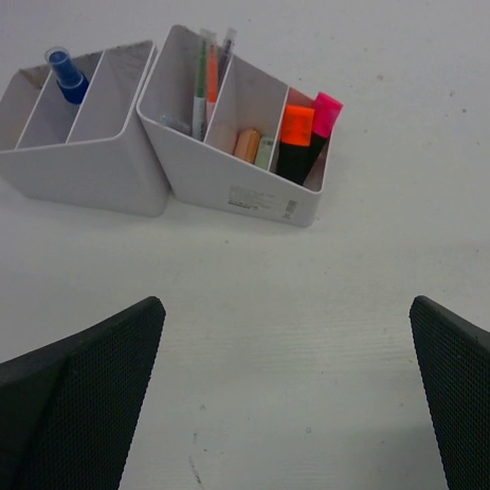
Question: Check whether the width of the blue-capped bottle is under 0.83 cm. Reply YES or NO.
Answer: NO.

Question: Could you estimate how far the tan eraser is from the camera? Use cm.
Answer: 42.0 cm.

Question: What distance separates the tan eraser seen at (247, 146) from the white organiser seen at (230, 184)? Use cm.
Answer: 7.7 cm.

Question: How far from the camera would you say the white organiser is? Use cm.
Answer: 36.2 cm.

